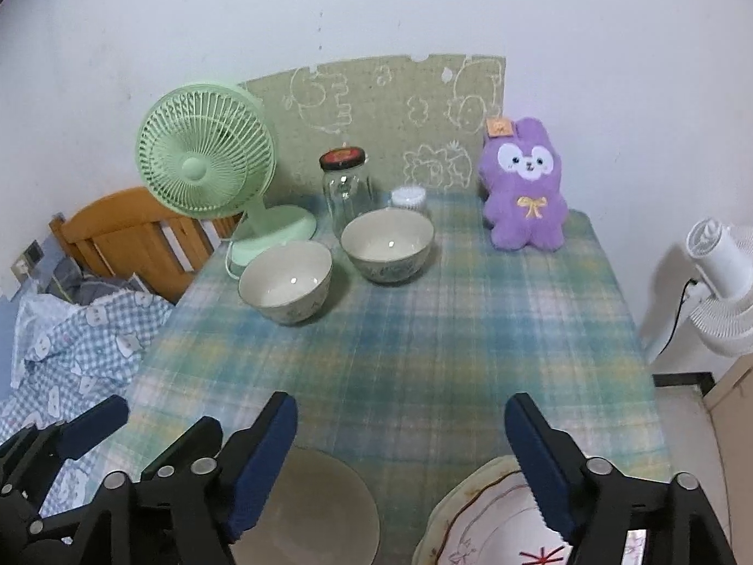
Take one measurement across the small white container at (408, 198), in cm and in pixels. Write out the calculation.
Physical size ≈ 5.3 cm
Edges: (391, 199), (426, 199)
Size in pixels = 426 - 391 = 35 px
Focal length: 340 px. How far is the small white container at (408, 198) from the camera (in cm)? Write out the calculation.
Distance = focal length × physical size / size in pixels = 340 × 5.3 / 35 = 51.5 cm
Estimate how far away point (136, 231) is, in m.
0.728
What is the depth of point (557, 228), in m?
0.471
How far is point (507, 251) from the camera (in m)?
0.499
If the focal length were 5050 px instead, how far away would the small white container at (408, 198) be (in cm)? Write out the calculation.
Distance = focal length × physical size / size in pixels = 5050 × 5.3 / 35 = 764.7 cm
